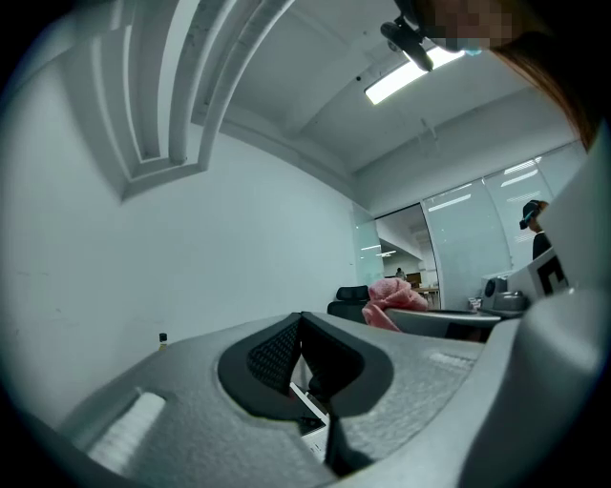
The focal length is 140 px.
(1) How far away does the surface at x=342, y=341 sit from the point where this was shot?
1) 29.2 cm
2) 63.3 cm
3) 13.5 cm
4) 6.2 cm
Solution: 4) 6.2 cm
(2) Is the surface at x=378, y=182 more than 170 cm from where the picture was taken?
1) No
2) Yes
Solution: 2) Yes
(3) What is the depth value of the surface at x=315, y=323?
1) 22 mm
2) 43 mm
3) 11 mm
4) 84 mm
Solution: 4) 84 mm
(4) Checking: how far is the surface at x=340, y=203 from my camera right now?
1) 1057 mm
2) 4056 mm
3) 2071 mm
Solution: 3) 2071 mm
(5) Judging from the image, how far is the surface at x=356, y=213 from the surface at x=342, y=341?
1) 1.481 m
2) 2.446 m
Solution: 2) 2.446 m
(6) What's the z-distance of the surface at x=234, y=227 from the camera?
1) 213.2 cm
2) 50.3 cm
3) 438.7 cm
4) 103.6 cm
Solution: 4) 103.6 cm
